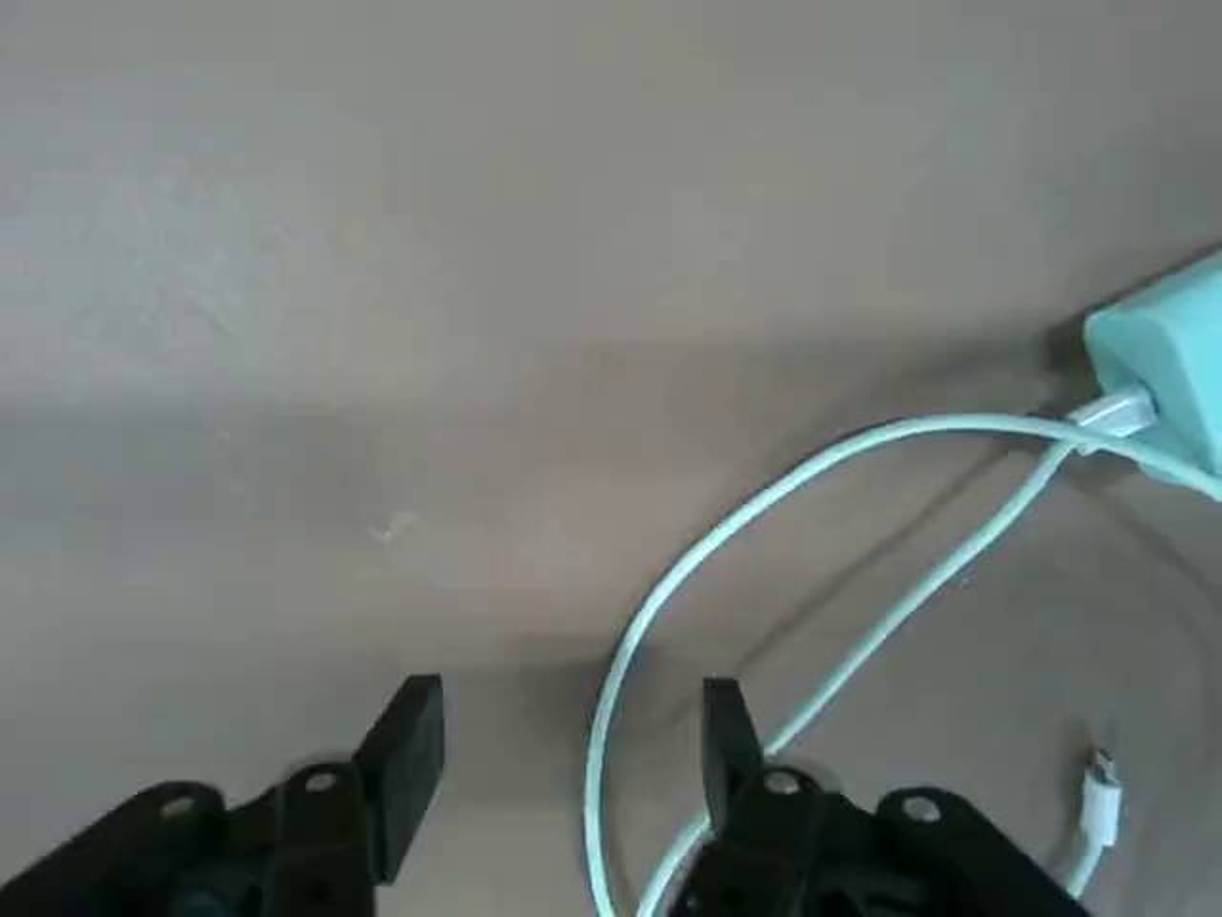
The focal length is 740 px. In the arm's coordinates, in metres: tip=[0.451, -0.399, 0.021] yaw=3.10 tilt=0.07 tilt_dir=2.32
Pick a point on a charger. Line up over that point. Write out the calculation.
Charger: pixel (1165, 365)
Spot straight below the gripper: (577, 654)
Offset right in the image ≈ 0.123 m
Offset up in the image ≈ 0.070 m
Image right, in the arm's axes = (cos(yaw), sin(yaw)) = (cos(3.10), sin(3.10)) = (-0.999, 0.042)
Image up, in the arm's axes = (-sin(yaw), cos(yaw)) = (-0.042, -0.999)
Move = offset right · image right + offset up · image up = 0.123 · (-0.999, 0.042) + 0.070 · (-0.042, -0.999) = (-0.126, -0.065) m
Goal = tip + move = (0.451, -0.399) + (-0.126, -0.065) = (0.325, -0.464) m
Distance to move = √((-0.126)² + (-0.065)²) = 0.142 m
Lined up to begin with (within 0.02 m)? 0.142 ≥ 0.02, so no
